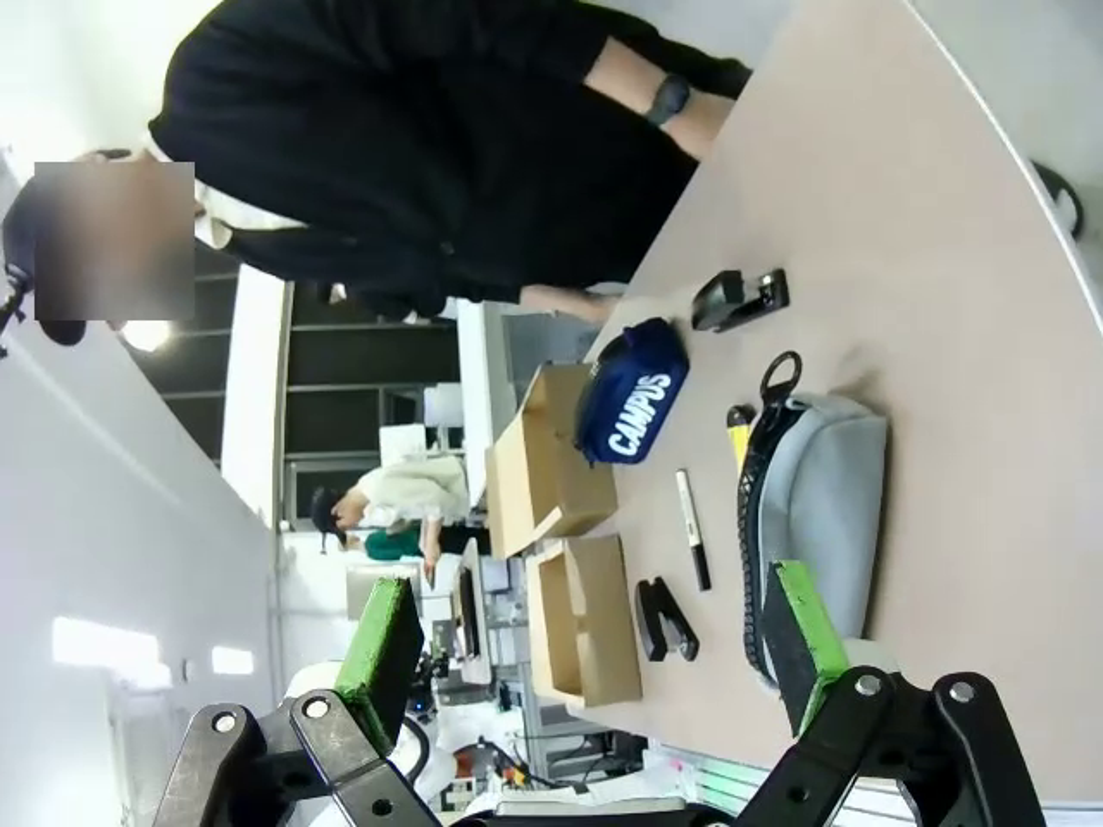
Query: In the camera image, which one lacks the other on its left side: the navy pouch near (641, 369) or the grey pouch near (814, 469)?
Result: the navy pouch
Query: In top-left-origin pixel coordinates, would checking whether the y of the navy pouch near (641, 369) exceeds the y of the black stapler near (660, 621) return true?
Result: no
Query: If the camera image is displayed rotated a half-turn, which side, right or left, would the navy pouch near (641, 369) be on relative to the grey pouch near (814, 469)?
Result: right
